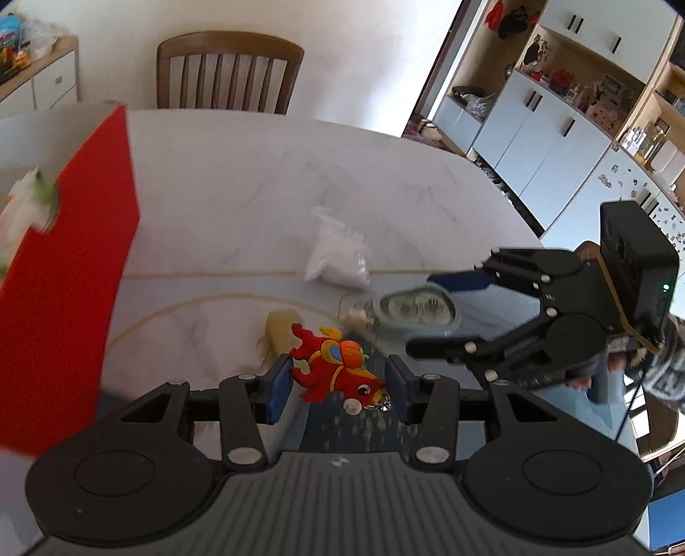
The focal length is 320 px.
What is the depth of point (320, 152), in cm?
35.8
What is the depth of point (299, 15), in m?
0.718
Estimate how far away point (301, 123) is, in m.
0.396
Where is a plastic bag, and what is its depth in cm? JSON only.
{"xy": [338, 257], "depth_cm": 23.1}
